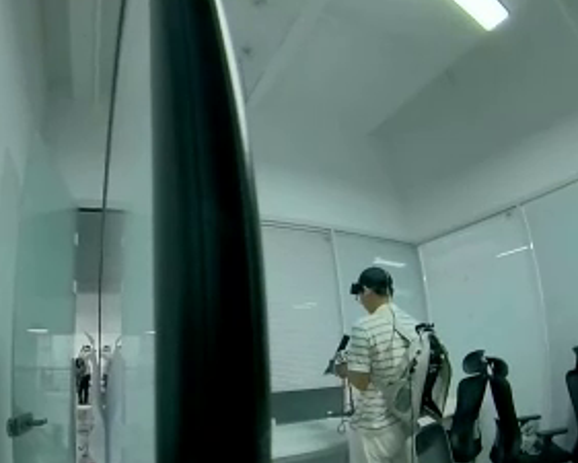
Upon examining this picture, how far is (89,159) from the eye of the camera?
1907 millimetres

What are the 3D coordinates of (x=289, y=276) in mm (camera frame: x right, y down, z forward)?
(7, 334, 2419)

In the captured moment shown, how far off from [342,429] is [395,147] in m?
2.881

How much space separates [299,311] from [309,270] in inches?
13.55

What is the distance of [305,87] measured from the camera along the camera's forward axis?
2884 mm

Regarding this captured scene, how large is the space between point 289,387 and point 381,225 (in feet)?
5.775

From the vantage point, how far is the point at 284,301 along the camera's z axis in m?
2.329

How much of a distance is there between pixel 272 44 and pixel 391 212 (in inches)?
72.98

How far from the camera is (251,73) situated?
2522 millimetres

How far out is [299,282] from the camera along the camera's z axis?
2451 mm

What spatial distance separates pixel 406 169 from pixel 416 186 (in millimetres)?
235

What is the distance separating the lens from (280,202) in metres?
2.595

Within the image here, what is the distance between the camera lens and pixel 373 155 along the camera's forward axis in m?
3.474

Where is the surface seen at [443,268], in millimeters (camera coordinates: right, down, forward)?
(1511, 295, 3189)

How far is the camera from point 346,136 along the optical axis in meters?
3.344

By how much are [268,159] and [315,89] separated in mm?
823

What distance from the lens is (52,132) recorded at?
72.11 inches

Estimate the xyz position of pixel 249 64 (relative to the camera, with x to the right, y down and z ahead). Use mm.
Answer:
(-230, -1343, 2541)
